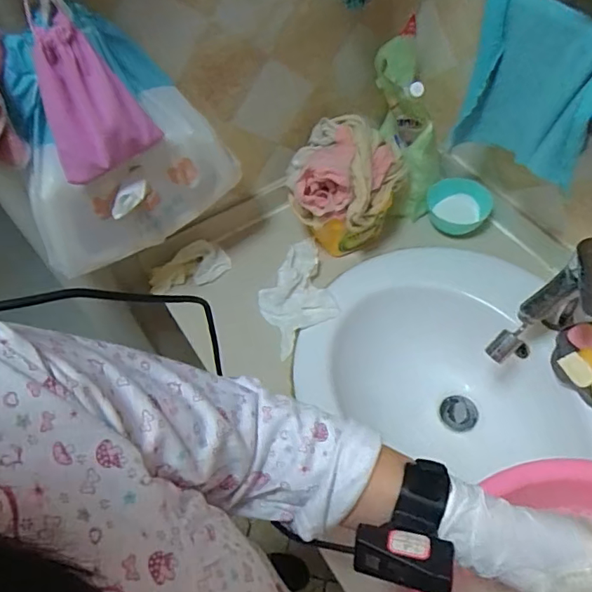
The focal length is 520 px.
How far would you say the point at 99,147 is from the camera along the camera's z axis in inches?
20.12

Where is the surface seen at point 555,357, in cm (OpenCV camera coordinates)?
(35.4, 8.4, 70.9)

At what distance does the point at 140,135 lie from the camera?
531mm

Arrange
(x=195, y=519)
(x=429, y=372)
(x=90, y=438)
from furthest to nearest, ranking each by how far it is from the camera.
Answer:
(x=429, y=372), (x=195, y=519), (x=90, y=438)

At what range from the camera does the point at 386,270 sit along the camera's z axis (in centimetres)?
81.8

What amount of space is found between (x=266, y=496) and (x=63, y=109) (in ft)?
1.331

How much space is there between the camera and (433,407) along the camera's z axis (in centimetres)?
83.0

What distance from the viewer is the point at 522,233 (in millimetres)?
836

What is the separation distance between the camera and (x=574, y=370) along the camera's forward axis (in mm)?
689

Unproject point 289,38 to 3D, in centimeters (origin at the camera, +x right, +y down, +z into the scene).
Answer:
(-0.9, -34.6, 69.7)

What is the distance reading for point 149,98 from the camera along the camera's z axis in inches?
22.30

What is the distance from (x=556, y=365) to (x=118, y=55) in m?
0.658

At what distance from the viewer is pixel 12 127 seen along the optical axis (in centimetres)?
52.0

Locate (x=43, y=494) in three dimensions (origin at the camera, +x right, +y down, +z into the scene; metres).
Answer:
(-0.115, 0.090, 0.235)

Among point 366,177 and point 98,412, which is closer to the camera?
point 98,412

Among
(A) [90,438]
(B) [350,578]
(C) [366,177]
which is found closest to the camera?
(A) [90,438]

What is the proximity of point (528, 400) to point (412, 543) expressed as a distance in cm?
50.8

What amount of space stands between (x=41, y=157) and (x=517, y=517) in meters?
0.553

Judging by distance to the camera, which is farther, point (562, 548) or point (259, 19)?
point (259, 19)

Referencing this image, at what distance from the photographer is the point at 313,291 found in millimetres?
810

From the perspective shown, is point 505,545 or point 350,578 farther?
point 350,578

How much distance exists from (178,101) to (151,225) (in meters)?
0.164

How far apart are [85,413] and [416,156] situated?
637mm
